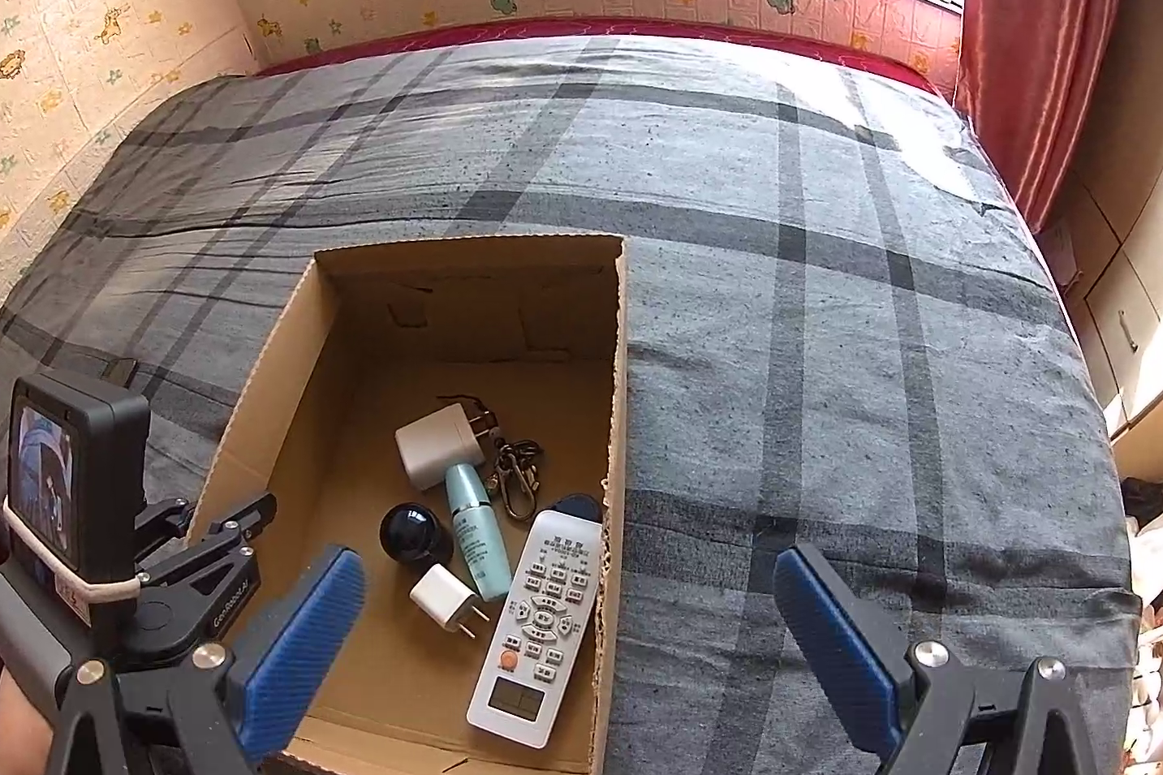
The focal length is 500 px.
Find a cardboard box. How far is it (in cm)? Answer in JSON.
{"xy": [615, 410], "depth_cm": 21.5}
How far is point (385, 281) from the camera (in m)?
0.317
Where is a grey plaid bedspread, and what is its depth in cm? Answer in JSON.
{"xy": [826, 329], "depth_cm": 36.6}
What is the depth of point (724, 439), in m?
0.322
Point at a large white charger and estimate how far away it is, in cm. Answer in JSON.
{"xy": [441, 446], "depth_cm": 30.7}
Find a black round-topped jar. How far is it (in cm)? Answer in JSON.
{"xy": [414, 533], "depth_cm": 26.9}
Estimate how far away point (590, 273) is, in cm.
30.1
